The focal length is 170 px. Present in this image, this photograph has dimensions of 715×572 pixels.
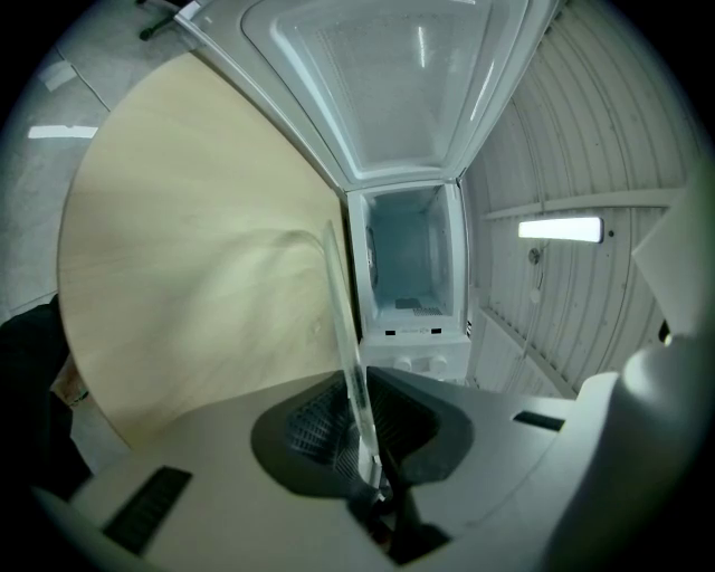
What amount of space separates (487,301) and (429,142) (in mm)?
3875

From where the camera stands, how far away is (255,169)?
12.0cm

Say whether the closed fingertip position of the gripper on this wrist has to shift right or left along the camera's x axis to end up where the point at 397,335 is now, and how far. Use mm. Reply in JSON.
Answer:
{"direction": "right", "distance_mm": 82}

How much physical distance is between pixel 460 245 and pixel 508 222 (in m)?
3.054

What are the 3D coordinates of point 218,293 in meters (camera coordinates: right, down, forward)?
(-0.092, 0.005, 0.094)

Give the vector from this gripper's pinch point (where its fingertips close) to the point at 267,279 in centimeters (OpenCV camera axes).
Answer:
(-8.9, -5.9, 3.2)

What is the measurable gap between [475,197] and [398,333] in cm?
365.7

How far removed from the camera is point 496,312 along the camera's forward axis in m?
2.747

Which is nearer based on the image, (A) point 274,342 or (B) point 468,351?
(A) point 274,342

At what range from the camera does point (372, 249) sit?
1.595 ft

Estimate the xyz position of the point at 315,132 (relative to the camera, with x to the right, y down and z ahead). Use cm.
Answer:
(-4.9, -18.1, 15.6)

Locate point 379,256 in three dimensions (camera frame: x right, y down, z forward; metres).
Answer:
(0.078, -0.102, 0.582)

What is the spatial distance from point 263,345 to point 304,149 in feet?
0.783

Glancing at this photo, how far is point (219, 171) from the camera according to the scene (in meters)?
0.086

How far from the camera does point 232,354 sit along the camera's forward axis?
0.100 meters

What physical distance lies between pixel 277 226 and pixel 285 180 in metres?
0.059

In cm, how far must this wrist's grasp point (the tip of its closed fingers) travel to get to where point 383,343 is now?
25.5

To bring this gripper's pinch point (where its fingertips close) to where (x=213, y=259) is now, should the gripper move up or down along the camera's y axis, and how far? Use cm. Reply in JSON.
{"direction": "up", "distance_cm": 7.0}

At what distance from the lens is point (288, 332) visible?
0.548 feet

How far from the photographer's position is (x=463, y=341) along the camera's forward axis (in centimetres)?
30.6

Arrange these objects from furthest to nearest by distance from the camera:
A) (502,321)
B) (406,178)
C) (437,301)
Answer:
(502,321), (437,301), (406,178)

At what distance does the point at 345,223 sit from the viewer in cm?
37.1

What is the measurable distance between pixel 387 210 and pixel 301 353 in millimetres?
501

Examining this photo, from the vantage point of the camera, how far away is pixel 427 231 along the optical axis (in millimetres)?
536

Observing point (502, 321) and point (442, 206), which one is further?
point (502, 321)

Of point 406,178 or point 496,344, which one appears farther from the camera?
point 496,344

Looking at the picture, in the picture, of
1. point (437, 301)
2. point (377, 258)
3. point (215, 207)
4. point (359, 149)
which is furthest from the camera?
point (377, 258)
